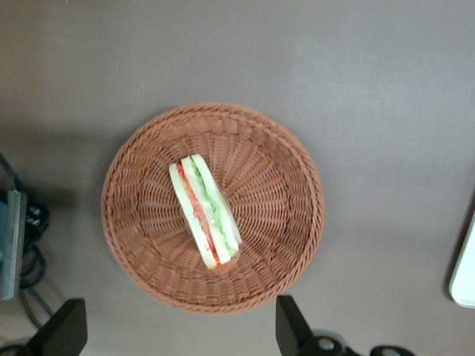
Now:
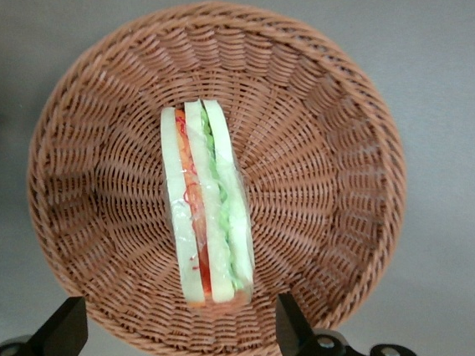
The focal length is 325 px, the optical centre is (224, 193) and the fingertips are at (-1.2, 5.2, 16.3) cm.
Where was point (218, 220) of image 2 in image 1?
[214, 222]
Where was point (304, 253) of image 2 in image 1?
[277, 229]
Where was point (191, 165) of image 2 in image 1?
[193, 195]
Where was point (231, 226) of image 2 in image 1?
[221, 224]
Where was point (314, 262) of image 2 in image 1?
[285, 233]
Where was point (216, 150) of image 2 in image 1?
[205, 184]
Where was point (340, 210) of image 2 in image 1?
[291, 196]
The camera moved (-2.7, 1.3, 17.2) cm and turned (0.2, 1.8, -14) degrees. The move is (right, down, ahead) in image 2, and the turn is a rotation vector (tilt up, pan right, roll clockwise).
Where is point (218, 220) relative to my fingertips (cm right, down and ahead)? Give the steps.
Same point in image 1: (214, 222)
Lens distortion: small
Without the rotation = (214, 222) rotated by (-0.2, -1.8, 14) degrees = (197, 219)
Disparity in x = 197 - 218 = -21 px
Pixels from centre = 197 - 224 = -27 px
Depth = (focal length * move right - pixels from centre * move ahead) / disparity = (325 * (-2.7) - (-27) * 17.2) / (-21) = (-877.5 - (-464.4)) / (-21) = -413.1 / (-21) = 19.7 cm
Right of the camera = (x - centre x) * depth / focal length = (218 - 224) * 19.7 / 325 = -0.4 cm
Down from the camera = (y - centre y) * depth / focal length = (220 - 193) * 19.7 / 325 = 1.6 cm
Offset = (right, down, depth) - fingertips = (-0.4, 1.6, 19.7) - (-1.2, 5.2, 16.3) = (0.8, -3.6, 3.4) cm
Between the fingers? no
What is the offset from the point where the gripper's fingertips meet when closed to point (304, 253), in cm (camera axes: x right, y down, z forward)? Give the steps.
Same point in image 1: (277, 229)
Lens distortion: small
Without the rotation = (277, 229) rotated by (-0.2, -1.8, 14) degrees = (256, 240)
Disparity in x = 256 - 304 = -48 px
Pixels from centre = 256 - 224 = 32 px
Depth = (focal length * move right - pixels from centre * move ahead) / disparity = (325 * (-2.7) - 32 * 17.2) / (-48) = (-877.5 - 550.4) / (-48) = -1427.9 / (-48) = 29.7 cm
Right of the camera = (x - centre x) * depth / focal length = (304 - 224) * 29.7 / 325 = 7.3 cm
Down from the camera = (y - centre y) * depth / focal length = (253 - 193) * 29.7 / 325 = 5.5 cm
Offset = (right, down, depth) - fingertips = (7.3, 5.5, 29.7) - (-1.2, 5.2, 16.3) = (8.5, 0.3, 13.4) cm
Between the fingers? no
